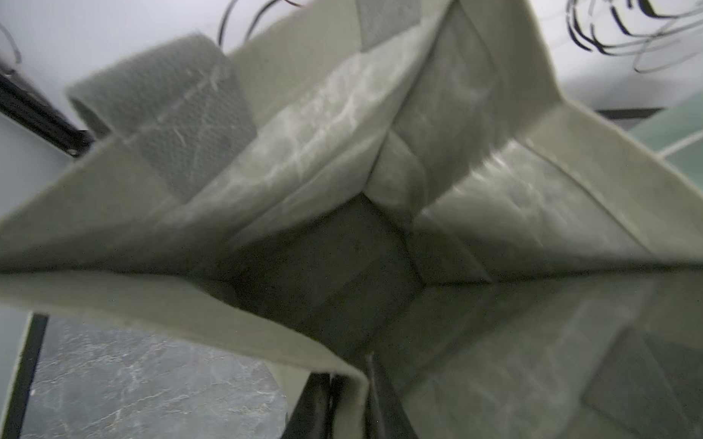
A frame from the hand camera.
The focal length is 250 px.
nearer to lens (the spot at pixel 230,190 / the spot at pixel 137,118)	spot at pixel 137,118
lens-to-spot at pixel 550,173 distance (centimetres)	14.9
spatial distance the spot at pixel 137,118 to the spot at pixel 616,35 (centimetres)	59.2
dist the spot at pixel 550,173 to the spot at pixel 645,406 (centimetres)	11.6
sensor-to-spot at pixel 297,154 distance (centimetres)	15.4
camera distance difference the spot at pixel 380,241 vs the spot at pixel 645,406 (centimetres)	25.7
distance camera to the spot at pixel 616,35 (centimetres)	38.2
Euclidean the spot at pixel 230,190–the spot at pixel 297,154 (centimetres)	4.3
